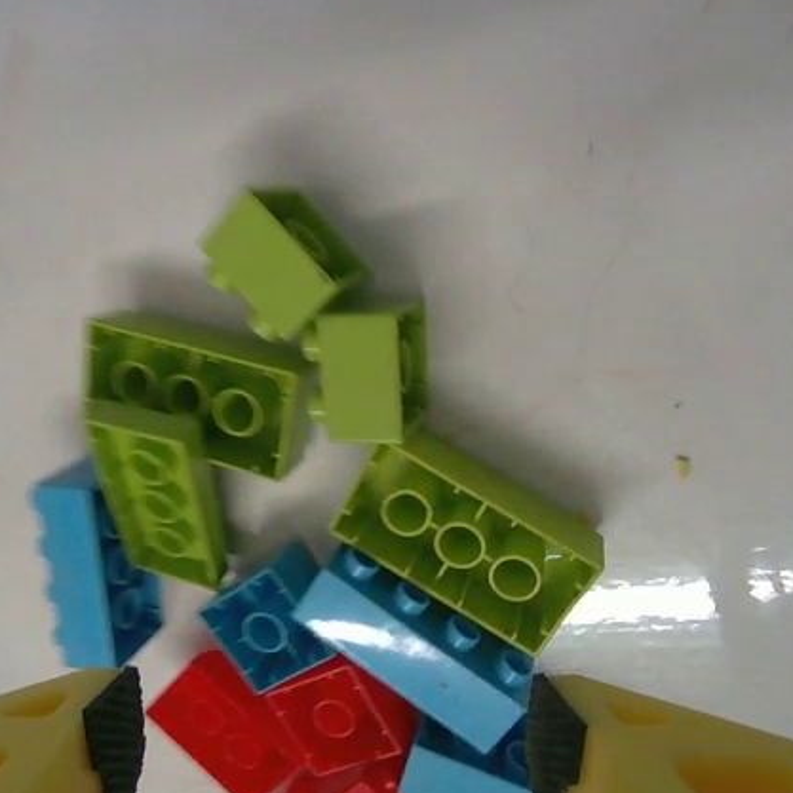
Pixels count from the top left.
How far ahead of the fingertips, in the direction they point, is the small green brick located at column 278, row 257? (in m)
The small green brick located at column 278, row 257 is 0.106 m ahead.
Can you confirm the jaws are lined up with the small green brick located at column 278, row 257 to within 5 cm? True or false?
true
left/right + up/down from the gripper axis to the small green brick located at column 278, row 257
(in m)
The alignment correction needed for the small green brick located at column 278, row 257 in gripper coordinates is 0.013 m left and 0.032 m up.
